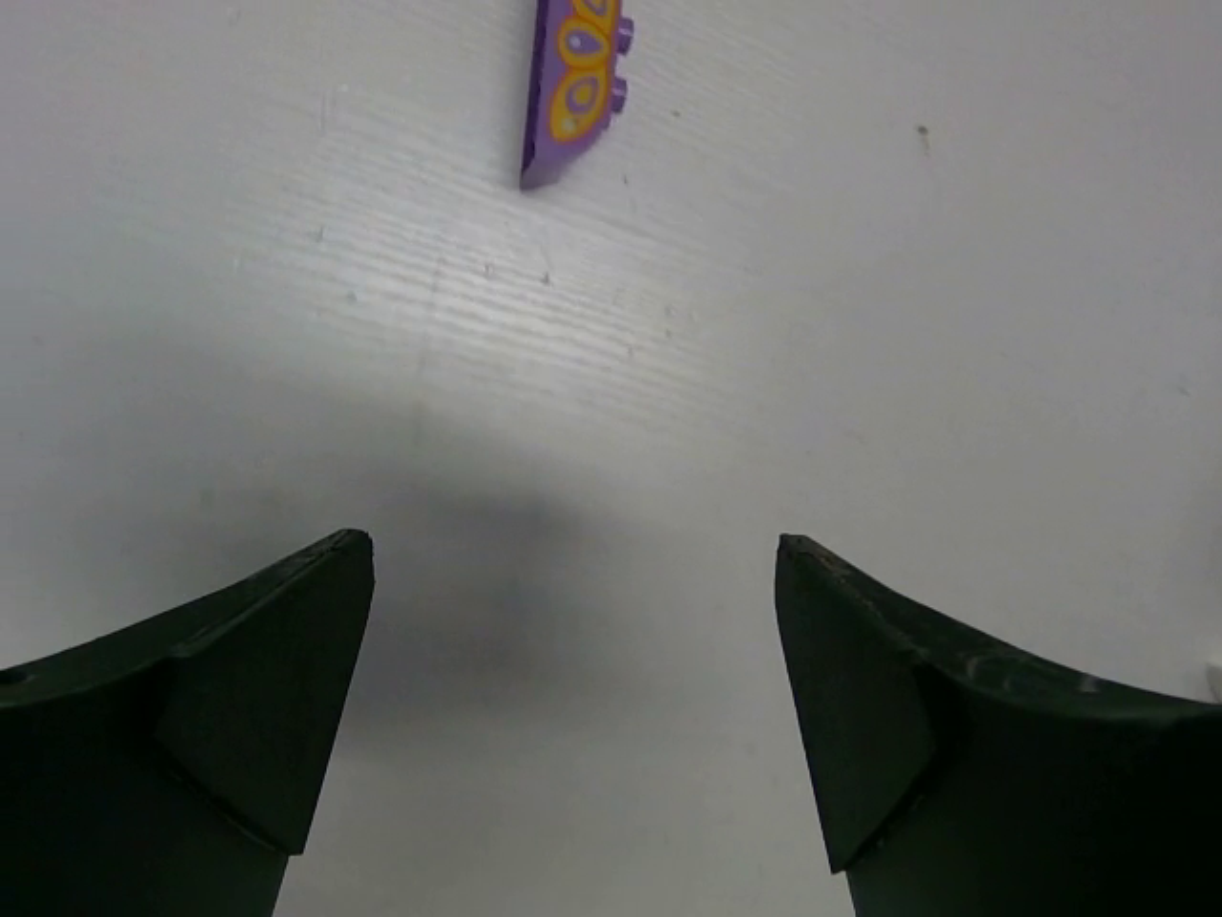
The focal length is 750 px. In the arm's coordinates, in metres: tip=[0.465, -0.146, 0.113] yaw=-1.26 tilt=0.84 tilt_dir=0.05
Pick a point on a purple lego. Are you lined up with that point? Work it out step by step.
Purple lego: pixel (583, 37)
Spot straight below the gripper: (500, 495)
Offset right in the picture: about 0.018 m
Offset up in the picture: about 0.127 m
Picture right, in the arm's axes = (cos(yaw), sin(yaw)) = (cos(-1.26), sin(-1.26)) = (0.306, -0.952)
Picture up, in the arm's axes = (-sin(yaw), cos(yaw)) = (0.952, 0.306)
Move = offset right * picture right + offset up * picture up = 0.018 * (0.306, -0.952) + 0.127 * (0.952, 0.306) = (0.126, 0.022) m
Target = tip + move = (0.465, -0.146) + (0.126, 0.022) = (0.591, -0.124) m
Length of the move = sqrt(0.126^2 + 0.022^2) = 0.128 m
Lined up (within 0.02 m)? 0.128 >= 0.02, so no
